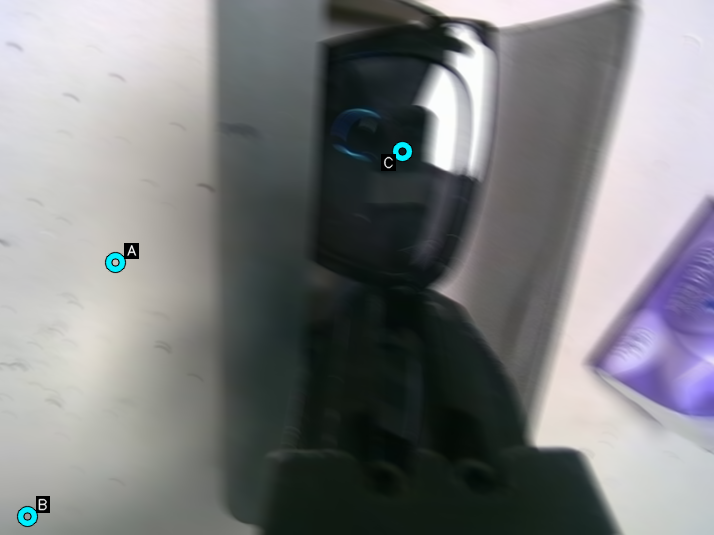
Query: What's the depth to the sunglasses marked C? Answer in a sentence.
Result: The sunglasses marked C is at a depth of 10.7 cm.
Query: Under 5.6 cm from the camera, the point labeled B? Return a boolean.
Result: False
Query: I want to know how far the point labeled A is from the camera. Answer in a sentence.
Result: The estimated depth of the point labeled A from the camera is 11.2 cm.
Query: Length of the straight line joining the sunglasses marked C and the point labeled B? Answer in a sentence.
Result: A straight line from the sunglasses marked C to the point labeled B would be 14.7 cm long.
